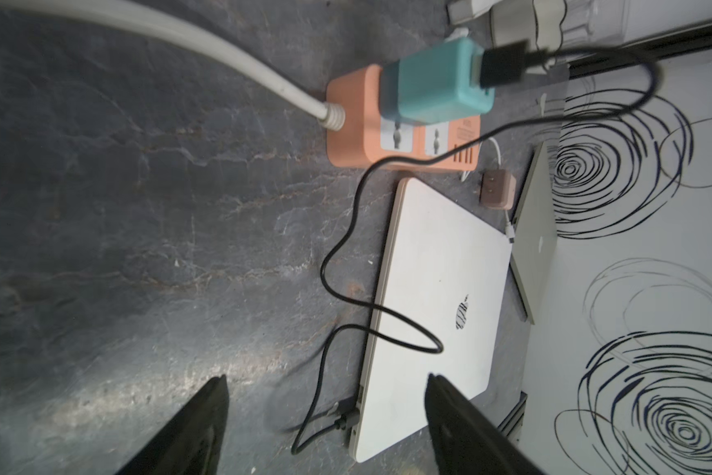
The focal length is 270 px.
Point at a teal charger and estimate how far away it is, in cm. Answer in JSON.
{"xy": [430, 85], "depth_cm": 13.1}
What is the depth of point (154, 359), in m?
0.120
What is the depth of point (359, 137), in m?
0.152
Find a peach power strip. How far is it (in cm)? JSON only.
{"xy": [370, 138], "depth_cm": 15.2}
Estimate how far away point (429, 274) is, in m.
0.250
